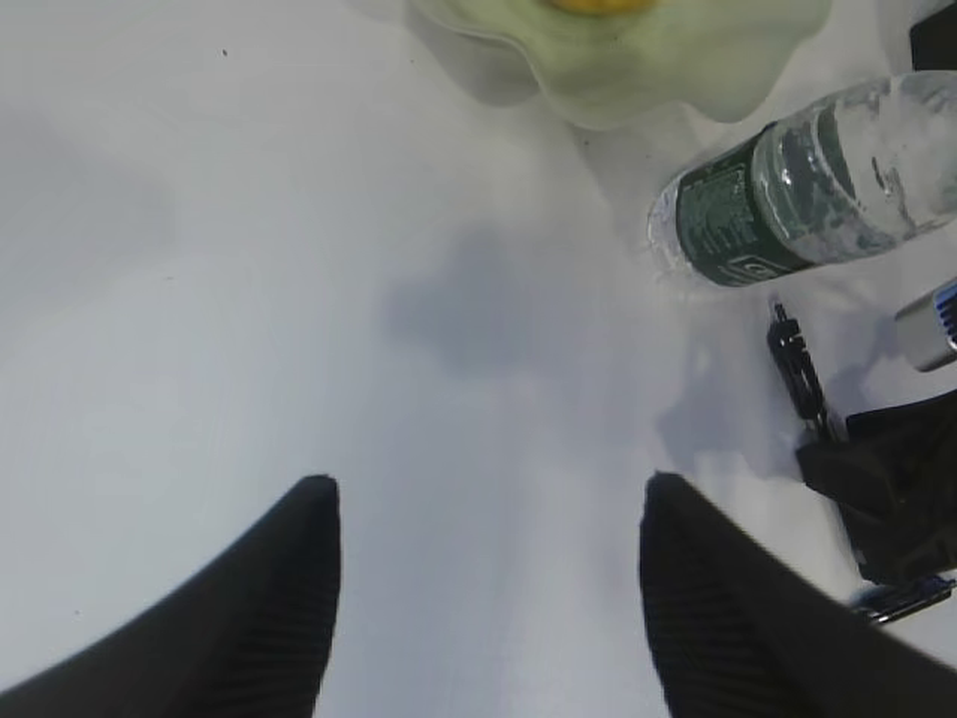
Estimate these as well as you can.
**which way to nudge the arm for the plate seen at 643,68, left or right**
right

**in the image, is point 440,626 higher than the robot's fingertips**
no

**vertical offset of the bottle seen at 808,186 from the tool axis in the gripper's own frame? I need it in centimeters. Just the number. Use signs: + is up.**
2.8

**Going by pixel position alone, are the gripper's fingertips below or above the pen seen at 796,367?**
below

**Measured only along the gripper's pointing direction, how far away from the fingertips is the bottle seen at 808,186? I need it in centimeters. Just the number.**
16.2

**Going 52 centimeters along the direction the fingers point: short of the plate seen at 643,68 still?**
no

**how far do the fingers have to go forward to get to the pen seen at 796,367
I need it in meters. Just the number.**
0.235

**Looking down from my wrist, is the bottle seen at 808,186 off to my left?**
no

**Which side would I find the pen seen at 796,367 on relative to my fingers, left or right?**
right

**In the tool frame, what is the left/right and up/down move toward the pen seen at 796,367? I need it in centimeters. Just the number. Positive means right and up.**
[15.2, -7.3]

